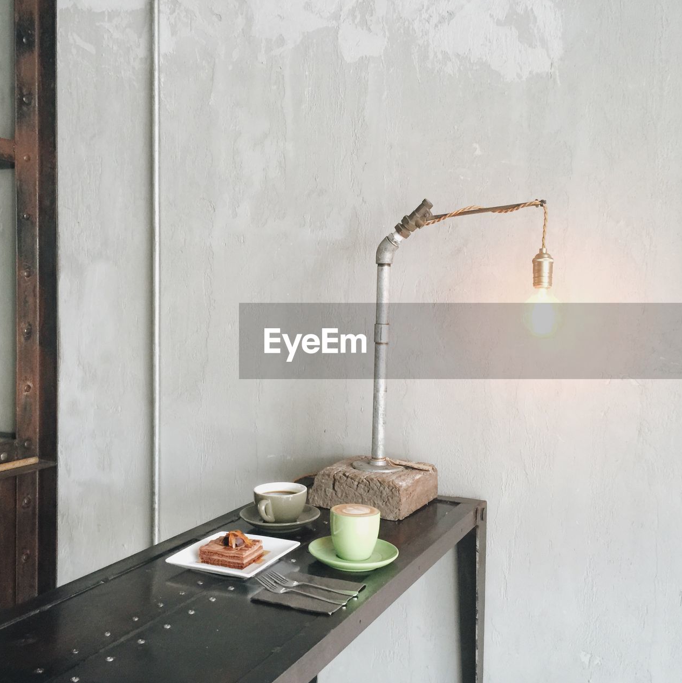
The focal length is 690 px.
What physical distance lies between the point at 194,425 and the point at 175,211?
64cm

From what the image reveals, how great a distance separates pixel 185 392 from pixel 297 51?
1022 millimetres

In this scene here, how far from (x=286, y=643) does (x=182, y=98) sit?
1.63 meters

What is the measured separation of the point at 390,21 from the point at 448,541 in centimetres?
129

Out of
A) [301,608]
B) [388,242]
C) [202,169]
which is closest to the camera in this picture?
[301,608]

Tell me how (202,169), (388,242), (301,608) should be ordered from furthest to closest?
(202,169) → (388,242) → (301,608)

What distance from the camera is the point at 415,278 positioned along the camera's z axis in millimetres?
1777

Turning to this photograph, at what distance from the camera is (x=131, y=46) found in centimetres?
211

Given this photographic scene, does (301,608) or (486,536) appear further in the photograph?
(486,536)

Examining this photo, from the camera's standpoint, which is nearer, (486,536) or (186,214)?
(486,536)

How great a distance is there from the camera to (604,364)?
158cm

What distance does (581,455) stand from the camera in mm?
1609

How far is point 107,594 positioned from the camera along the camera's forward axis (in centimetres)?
111

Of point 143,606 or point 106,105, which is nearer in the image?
point 143,606

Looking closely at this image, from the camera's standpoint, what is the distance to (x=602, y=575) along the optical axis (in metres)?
1.59

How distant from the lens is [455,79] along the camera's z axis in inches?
67.6

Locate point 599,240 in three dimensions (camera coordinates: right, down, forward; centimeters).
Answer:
(59, -23, 158)

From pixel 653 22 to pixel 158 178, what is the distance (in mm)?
1375

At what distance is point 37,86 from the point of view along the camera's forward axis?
6.96 ft

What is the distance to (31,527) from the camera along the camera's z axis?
2.18 metres

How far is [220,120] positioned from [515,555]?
142 centimetres

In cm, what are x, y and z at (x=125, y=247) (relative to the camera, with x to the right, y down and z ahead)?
(-67, -29, 216)

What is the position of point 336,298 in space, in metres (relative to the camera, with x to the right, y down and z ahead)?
(-0.01, -0.12, 1.88)
